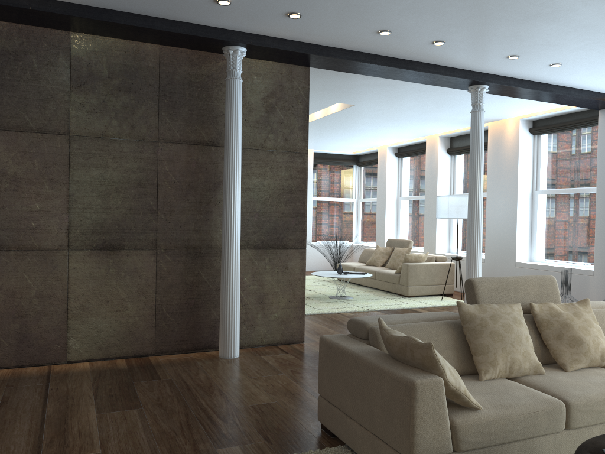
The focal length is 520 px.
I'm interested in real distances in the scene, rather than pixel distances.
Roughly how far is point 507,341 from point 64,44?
4.24 metres

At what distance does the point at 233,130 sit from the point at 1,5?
203cm

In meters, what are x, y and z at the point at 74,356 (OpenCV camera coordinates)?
(-2.01, 1.14, 4.63)

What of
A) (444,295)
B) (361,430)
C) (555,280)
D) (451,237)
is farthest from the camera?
(451,237)

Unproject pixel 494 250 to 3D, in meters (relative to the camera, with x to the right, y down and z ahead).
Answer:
(3.29, 0.40, 8.99)

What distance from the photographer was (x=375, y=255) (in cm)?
1048

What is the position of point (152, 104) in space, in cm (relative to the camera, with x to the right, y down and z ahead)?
(-139, -114, 485)

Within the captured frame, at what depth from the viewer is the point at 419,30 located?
4.62 m

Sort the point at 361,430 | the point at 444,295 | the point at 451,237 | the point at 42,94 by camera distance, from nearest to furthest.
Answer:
the point at 361,430, the point at 42,94, the point at 444,295, the point at 451,237

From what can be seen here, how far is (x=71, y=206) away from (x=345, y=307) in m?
4.33

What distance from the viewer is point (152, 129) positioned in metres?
4.86

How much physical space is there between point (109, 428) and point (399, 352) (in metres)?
1.88

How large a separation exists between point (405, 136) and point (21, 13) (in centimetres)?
764

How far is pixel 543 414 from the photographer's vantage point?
2.72 metres

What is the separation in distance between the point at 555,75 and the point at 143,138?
456cm

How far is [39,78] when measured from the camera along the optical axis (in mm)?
4466

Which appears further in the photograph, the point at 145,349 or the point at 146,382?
the point at 145,349

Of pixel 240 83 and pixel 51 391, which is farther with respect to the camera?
pixel 240 83

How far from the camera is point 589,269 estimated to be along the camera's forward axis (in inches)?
290

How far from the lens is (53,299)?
4551 mm

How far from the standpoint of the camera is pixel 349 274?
28.3ft

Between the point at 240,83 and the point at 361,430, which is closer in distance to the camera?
the point at 361,430

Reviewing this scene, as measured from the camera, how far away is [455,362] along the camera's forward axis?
315 centimetres
